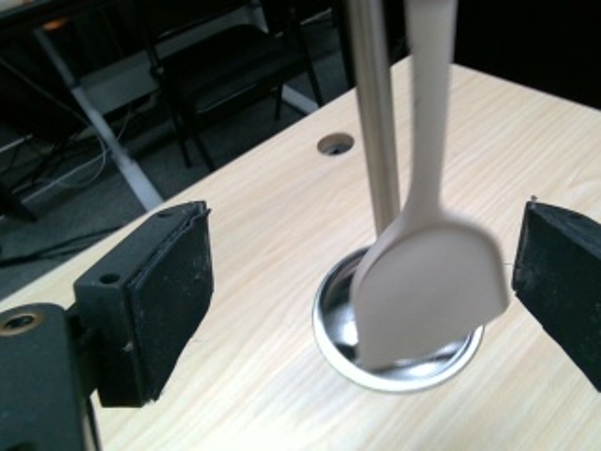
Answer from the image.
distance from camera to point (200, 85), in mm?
1249 mm.

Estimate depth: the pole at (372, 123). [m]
0.218 m.

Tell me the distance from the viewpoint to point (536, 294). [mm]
93 mm.

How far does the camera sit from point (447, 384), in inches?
11.9 in.

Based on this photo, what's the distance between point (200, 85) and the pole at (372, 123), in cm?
114.4 cm.

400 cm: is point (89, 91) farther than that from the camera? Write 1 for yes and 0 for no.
0

